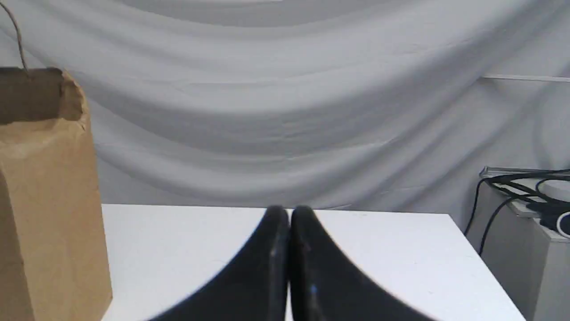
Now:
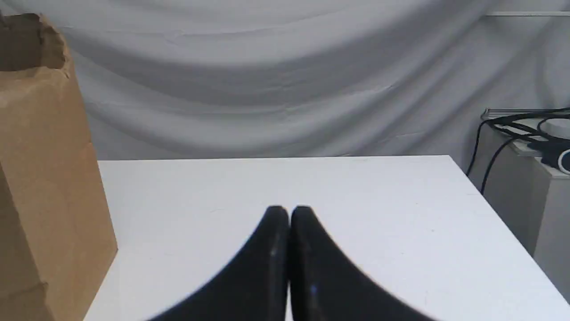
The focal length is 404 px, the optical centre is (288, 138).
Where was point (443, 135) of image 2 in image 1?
[442, 191]
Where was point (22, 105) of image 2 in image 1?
[39, 156]
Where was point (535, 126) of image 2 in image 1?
[533, 187]
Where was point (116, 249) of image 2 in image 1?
[111, 298]
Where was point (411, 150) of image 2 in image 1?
[410, 205]
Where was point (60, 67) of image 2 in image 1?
[77, 119]
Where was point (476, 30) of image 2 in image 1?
[474, 91]
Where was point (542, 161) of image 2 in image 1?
[541, 223]
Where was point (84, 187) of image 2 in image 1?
[87, 235]
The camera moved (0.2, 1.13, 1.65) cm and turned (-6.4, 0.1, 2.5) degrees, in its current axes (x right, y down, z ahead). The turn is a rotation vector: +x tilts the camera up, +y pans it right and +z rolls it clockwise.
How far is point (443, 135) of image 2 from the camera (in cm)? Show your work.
Match in image 1: (442, 191)
Lens distortion: small
With the camera's turn undone = (442, 191) rotated by (6.4, -0.1, -2.5) degrees = (441, 139)
Disparity in y = 139 - 135 = 4 px, too small to triangulate
Depth ≈ 135.7 cm
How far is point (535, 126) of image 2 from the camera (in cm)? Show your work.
Match in image 1: (533, 187)
Lens distortion: small
With the camera's turn undone = (533, 187) rotated by (6.4, -0.1, -2.5) degrees = (532, 131)
Disparity in y = 131 - 126 = 5 px, too small to triangulate
Depth ≈ 115.0 cm
